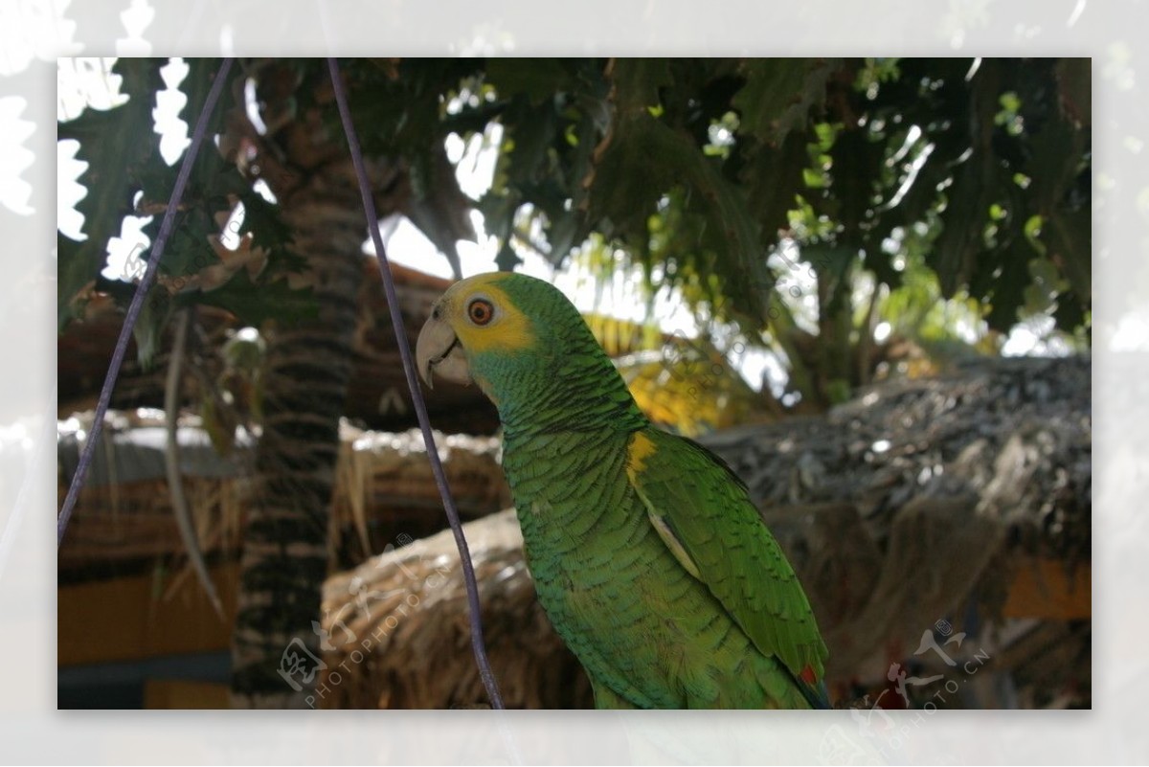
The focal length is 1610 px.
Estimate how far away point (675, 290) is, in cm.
114.3
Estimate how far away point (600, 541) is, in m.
0.764
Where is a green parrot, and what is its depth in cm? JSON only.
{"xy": [626, 517], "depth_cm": 76.7}
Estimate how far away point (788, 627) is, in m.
0.775
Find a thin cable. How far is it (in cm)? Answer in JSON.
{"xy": [415, 388], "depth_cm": 72.6}
